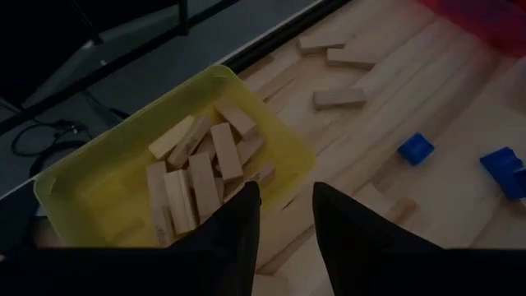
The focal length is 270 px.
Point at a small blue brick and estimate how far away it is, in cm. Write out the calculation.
Pixel: (417, 148)
Edges: (406, 159), (426, 139)
Span in pixels = sqrt((426 - 406)^2 + (159 - 139)^2) = 28 px
Actual span ≈ 3.9 cm
Depth = focal length * actual span / span in pixels = 270 * 3.9 / 28 = 37.6 cm
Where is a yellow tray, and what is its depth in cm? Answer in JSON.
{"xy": [90, 188], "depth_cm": 33.7}
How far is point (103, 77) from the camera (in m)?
1.436
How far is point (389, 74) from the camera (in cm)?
43.1
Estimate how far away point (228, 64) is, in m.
0.407
